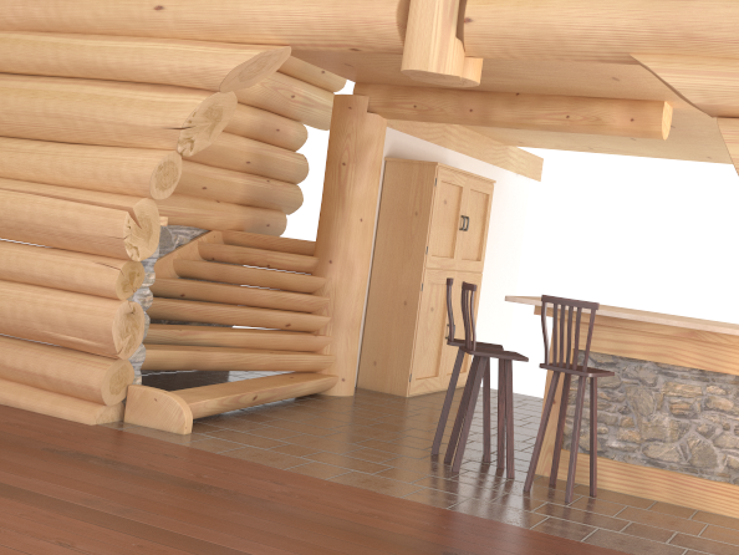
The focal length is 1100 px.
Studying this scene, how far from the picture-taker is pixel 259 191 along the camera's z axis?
453 inches

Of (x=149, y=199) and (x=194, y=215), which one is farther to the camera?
(x=194, y=215)

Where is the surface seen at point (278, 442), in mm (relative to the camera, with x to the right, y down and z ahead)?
(-661, 1186, 8003)

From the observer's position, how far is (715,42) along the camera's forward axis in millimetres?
6065

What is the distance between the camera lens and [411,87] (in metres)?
10.5

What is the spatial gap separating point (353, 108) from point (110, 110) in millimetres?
3271

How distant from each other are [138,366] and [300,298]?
2.65m

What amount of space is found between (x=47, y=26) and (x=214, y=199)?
3.13 m

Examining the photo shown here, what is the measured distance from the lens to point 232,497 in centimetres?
625

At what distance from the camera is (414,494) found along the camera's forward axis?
6.93 metres

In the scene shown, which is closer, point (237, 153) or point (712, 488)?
point (712, 488)

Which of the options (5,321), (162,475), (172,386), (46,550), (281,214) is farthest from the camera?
(281,214)

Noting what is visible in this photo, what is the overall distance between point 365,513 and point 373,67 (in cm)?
461

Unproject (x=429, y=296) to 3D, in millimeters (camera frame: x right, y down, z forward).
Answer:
(628, 198, 11543)

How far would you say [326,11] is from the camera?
7.04 metres

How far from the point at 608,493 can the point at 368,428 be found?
2143mm

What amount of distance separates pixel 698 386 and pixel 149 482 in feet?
12.5

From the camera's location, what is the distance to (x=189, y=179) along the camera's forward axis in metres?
10.4

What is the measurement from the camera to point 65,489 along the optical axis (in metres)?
5.92

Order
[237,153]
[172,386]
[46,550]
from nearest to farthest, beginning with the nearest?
[46,550]
[172,386]
[237,153]

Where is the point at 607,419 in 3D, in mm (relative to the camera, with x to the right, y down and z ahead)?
(1696, 1012, 7953)

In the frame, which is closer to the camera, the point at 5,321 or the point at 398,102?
the point at 5,321

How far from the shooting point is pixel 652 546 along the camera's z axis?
642 cm
